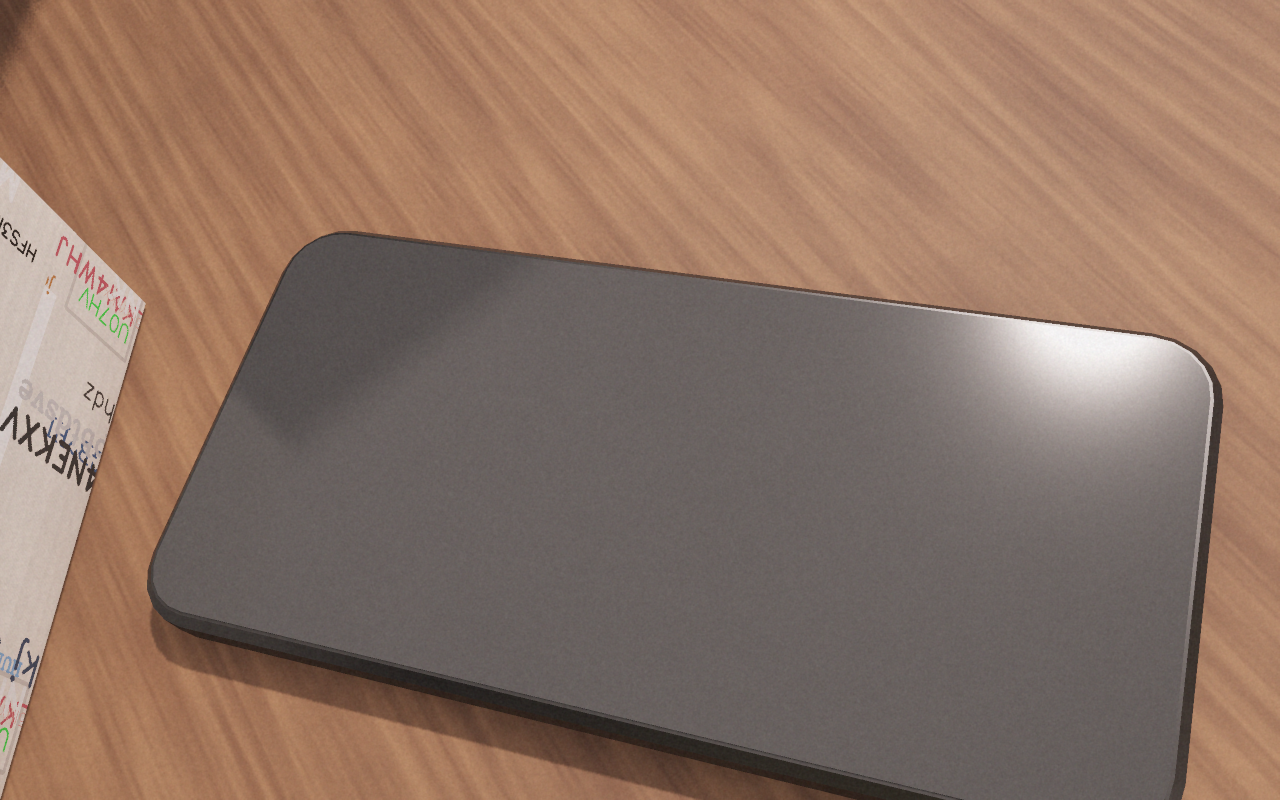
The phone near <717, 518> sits 0.190 m from the camera.
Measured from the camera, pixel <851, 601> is 0.180 m away.
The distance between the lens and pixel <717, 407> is 0.198 m.
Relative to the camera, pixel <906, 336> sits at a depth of 0.198 m.
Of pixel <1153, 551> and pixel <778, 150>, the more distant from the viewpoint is pixel <778, 150>.
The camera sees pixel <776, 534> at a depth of 0.187 m.
